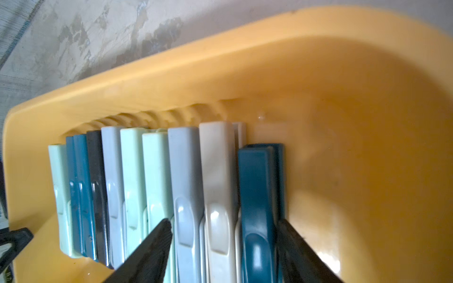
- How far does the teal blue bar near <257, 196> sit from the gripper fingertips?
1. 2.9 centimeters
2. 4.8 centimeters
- 1.
